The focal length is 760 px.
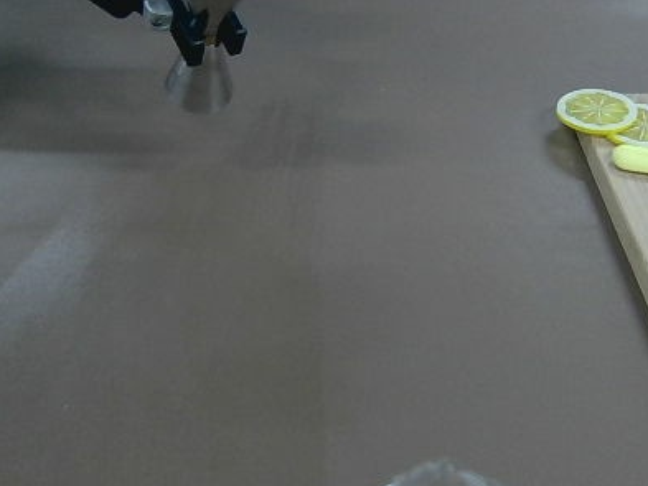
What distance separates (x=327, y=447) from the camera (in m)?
0.387

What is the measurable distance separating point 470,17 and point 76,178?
387 mm

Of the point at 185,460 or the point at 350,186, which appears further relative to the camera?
the point at 350,186

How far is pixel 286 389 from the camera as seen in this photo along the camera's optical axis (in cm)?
41.1

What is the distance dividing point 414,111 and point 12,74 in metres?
0.320

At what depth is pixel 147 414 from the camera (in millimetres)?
401

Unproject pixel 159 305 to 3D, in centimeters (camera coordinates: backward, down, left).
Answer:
(-45.1, 3.6, 9.5)

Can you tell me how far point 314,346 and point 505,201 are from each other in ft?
0.585

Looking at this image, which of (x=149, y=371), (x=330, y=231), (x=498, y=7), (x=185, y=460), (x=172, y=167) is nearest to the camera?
(x=185, y=460)

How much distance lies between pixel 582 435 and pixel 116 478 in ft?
0.765

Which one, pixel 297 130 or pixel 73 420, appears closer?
pixel 73 420

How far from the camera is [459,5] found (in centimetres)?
71.2

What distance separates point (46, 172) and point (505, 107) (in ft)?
1.131

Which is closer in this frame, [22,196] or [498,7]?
[22,196]

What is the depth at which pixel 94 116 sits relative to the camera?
578mm

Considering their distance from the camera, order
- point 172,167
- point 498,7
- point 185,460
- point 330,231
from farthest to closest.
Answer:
point 498,7 → point 172,167 → point 330,231 → point 185,460

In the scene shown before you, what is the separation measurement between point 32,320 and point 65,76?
0.250 m

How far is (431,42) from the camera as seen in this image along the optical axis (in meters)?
0.664

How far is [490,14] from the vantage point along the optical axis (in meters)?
0.700

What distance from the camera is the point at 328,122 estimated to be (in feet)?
1.896

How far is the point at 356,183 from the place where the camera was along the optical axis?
0.529 metres

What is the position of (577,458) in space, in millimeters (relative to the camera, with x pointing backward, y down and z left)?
(-383, 109, -128)

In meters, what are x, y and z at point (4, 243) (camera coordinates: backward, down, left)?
(-0.485, 0.000, 0.198)
